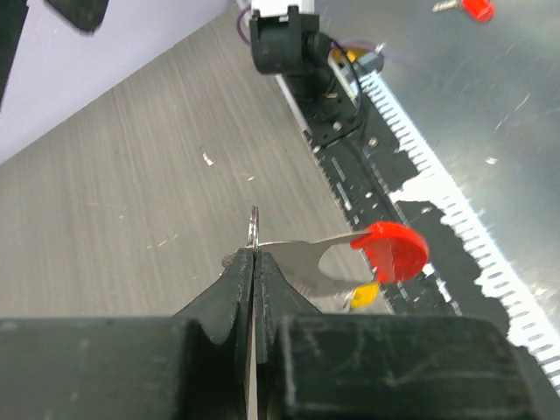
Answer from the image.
Looking at the spot at pixel (x=10, y=300) and the spot at pixel (x=470, y=150), the one further back is the spot at pixel (x=10, y=300).
The camera is separated from the spot at pixel (x=547, y=304) by 15.0 inches.
The range from the camera to the spot at pixel (x=84, y=267) is 24.2 inches.
Relative to the camera, the spot at pixel (x=553, y=68) sits at a depth of 17.9 inches.
In camera coordinates, the spot at pixel (x=164, y=310) has a depth of 21.0 inches.
The spot at pixel (x=11, y=269) is at a depth of 26.7 inches.
